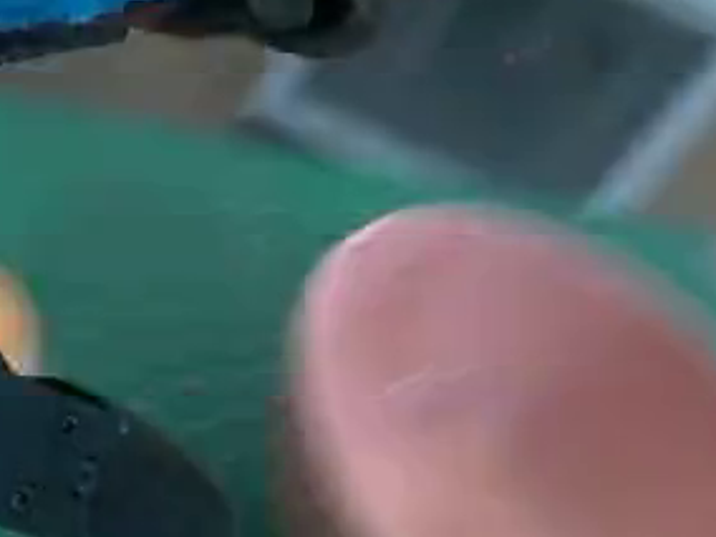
camera to the spot at (137, 374) distance pls
Answer in m. Return JSON. -> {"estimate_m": 0.400}
Is the spot at (243, 147) nearer than 0.4 metres to the camera or not? Return JSON. -> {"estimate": false}
Judging from the image, how far is the spot at (634, 220) from the spot at (243, 147) (m)? Return JSON. -> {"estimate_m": 0.260}
distance camera the spot at (681, 497)
Answer in m. Return JSON. -> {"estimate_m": 0.397}
quick q: the spot at (634, 220) under 0.4 metres from the cam? Return JSON. -> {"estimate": false}
Estimate the true distance between the spot at (137, 374) and the spot at (432, 296). Answer in m. Return JSON. -> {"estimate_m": 0.125}
The spot at (255, 465) — depth (m)? Return JSON. -> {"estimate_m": 0.398}
